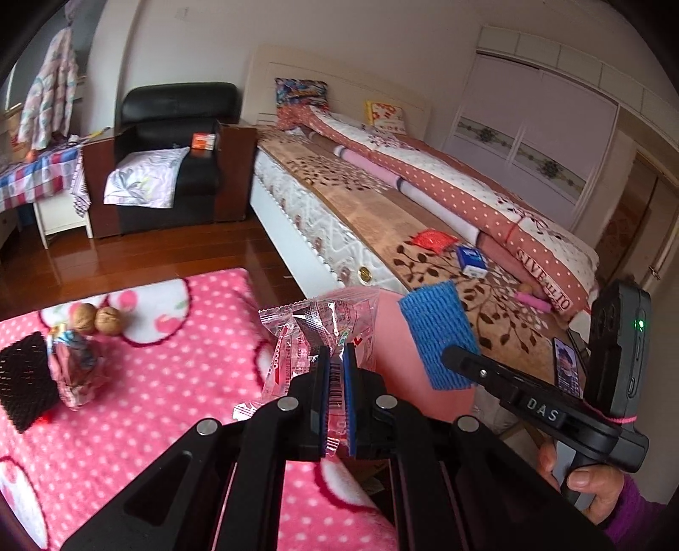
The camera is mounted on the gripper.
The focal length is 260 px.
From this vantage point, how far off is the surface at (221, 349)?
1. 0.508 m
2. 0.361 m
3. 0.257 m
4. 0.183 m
3
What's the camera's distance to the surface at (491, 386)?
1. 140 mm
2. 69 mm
1
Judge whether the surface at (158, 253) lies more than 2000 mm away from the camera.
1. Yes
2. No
2
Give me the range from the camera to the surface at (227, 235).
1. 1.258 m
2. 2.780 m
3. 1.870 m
1
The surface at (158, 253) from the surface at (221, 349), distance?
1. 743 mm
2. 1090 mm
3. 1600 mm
2
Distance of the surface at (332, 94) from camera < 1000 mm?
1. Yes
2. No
2
